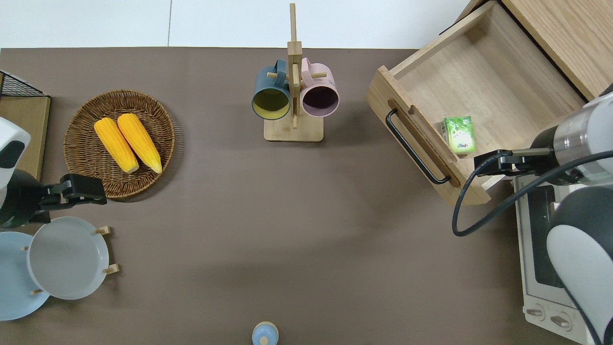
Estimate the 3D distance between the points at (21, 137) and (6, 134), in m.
0.01
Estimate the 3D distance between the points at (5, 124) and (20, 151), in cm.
3.0
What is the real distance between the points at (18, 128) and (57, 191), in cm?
10.5
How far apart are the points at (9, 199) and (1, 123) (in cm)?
8.3
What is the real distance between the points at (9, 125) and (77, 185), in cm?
10.8
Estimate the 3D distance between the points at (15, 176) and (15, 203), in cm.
3.2
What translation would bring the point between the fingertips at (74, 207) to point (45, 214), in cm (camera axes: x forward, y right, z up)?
-0.7, -4.1, -1.1
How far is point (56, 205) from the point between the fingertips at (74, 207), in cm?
8.6
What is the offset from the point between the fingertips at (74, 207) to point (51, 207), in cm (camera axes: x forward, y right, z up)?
-8.4, 2.8, 0.9
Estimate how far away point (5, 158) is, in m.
0.34
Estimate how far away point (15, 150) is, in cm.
34.9
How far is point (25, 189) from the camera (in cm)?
38.7
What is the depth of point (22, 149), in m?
0.35
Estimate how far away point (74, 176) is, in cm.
43.2
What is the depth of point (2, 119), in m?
0.35
